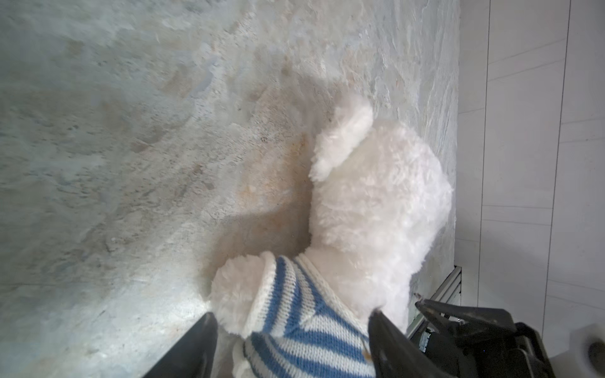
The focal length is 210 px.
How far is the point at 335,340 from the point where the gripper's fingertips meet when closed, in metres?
0.05

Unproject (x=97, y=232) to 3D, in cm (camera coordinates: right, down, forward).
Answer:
(-10.6, 1.6, 11.5)

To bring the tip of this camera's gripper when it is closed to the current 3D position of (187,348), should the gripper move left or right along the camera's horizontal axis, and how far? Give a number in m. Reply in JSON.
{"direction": "left", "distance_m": 0.034}

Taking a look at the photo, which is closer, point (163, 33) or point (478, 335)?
point (163, 33)

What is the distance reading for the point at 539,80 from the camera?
0.47 meters

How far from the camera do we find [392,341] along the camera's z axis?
0.237 ft

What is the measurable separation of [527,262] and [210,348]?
0.78 m

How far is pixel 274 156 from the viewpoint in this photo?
0.19 metres

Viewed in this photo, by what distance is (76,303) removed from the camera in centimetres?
11.1

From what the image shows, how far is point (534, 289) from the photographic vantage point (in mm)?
529

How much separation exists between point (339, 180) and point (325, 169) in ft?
0.04

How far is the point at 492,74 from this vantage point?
528mm

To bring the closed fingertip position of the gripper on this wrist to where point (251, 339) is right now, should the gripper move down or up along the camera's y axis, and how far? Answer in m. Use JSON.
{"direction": "down", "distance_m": 0.037}

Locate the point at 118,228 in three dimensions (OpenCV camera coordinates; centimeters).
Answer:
(-9.9, 1.4, 12.1)

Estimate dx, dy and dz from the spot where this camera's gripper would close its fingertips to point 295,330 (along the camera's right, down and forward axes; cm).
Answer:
(0.3, 2.3, 3.4)

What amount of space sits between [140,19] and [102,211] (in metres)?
0.10

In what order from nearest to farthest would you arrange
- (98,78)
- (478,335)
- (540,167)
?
1. (98,78)
2. (478,335)
3. (540,167)

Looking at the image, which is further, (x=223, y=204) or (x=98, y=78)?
(x=223, y=204)

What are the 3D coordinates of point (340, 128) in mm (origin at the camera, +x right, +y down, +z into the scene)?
(31, -43, 132)

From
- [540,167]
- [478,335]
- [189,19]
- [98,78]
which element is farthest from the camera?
[540,167]

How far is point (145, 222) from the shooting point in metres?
0.13

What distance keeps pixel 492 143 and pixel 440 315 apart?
54.2cm

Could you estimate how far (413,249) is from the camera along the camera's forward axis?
150 mm

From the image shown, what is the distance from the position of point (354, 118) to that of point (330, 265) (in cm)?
9.1

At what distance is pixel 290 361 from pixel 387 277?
80 mm

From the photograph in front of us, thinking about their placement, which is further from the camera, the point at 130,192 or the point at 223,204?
the point at 223,204

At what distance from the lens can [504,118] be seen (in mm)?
524
